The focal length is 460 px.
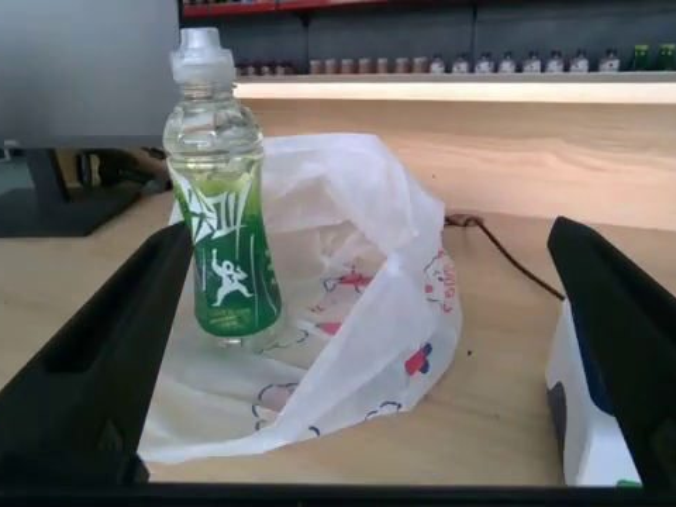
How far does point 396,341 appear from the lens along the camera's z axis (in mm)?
297

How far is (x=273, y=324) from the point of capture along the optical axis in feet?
1.261

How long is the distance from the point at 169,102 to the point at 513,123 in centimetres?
44.2

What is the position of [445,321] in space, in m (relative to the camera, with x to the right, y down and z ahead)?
(0.077, 0.049, 0.328)

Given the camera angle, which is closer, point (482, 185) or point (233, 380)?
point (233, 380)

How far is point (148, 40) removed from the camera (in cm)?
58.8

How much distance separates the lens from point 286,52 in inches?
79.49

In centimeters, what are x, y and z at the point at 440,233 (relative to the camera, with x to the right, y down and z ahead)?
(8.1, -1.6, 36.8)

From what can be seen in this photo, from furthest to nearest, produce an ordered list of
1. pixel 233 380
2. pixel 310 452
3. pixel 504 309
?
pixel 504 309, pixel 233 380, pixel 310 452

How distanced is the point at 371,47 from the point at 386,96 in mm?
1591

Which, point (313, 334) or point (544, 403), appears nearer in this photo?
point (544, 403)

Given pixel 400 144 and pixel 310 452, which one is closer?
pixel 310 452

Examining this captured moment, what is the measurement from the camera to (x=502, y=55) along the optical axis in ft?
5.964

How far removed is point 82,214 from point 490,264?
0.566 metres

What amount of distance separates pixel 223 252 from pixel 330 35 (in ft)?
6.204

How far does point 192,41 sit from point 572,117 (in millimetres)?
455

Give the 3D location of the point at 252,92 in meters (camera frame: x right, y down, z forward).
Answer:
(-0.109, -0.205, 0.581)

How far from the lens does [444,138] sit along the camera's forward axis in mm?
615

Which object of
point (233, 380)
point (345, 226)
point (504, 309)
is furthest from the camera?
point (345, 226)

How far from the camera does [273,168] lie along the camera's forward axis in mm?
481

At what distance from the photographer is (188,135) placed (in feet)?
0.972

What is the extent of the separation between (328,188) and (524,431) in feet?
0.953

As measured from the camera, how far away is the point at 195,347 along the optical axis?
1.228 ft
